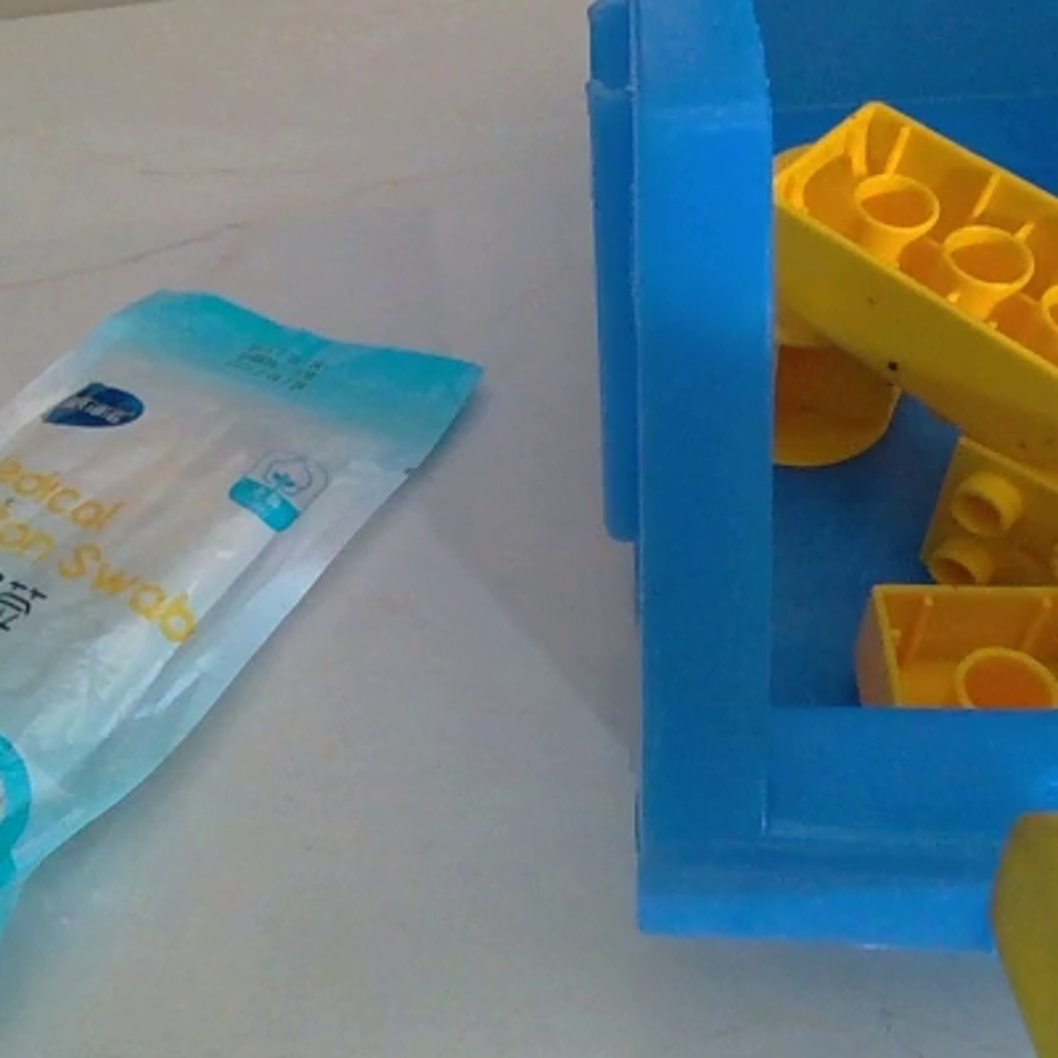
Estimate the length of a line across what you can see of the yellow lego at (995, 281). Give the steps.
Physical size ≈ 3.7 cm
Edge pixels: (929, 405), (1043, 193)
Size in pixels = √((1043 - 929)² + (405 - 193)²) = 241 px
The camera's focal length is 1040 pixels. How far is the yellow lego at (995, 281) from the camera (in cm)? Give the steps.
Distance from the camera = focal length · physical size / size in pixels = 1040 · 3.7 / 241 = 16.0 cm
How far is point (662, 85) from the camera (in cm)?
8.6
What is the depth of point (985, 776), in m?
0.102
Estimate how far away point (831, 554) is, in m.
0.183
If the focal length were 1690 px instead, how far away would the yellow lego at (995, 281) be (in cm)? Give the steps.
Distance from the camera = focal length · physical size / size in pixels = 1690 · 3.7 / 241 = 25.9 cm
